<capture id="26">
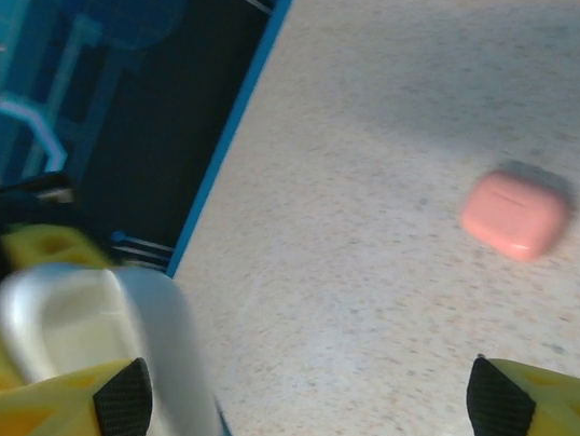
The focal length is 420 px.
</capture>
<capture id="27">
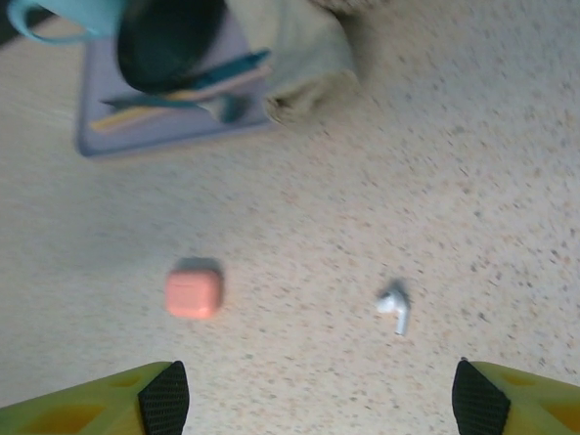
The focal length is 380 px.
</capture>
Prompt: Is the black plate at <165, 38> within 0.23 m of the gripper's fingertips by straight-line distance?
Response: No.

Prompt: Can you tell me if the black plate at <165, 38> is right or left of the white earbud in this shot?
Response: Left.

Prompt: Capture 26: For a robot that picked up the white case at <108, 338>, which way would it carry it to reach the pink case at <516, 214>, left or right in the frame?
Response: Right.

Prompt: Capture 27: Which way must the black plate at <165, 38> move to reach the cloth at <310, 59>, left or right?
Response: Right.

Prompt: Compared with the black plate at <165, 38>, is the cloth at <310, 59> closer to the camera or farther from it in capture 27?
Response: Closer.

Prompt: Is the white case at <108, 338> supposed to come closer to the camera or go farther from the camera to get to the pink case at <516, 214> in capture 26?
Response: Farther.

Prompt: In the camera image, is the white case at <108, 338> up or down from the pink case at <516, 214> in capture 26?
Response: Down.

